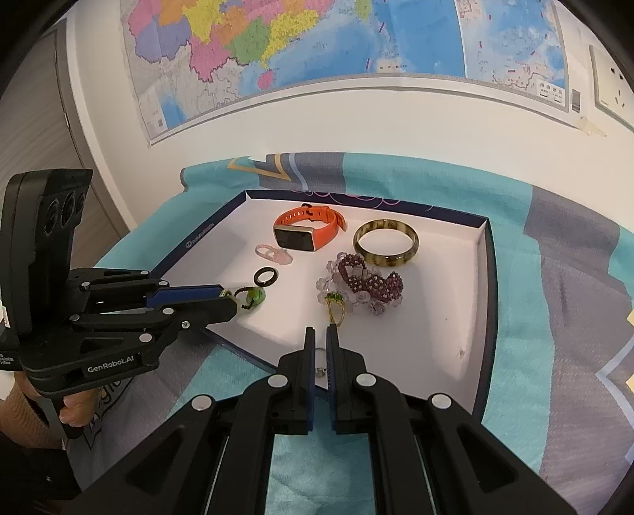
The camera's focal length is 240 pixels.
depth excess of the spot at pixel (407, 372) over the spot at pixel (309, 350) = 0.036 meters
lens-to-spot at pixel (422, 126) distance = 0.236 meters
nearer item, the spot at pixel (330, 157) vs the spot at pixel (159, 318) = The spot at pixel (159, 318)
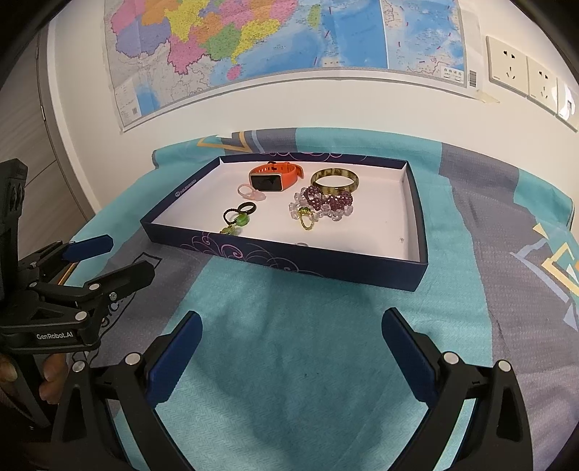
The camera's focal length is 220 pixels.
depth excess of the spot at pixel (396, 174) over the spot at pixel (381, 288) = 0.105 meters
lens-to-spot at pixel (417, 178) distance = 0.266 meters
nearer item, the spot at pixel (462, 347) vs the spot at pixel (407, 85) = The spot at pixel (462, 347)
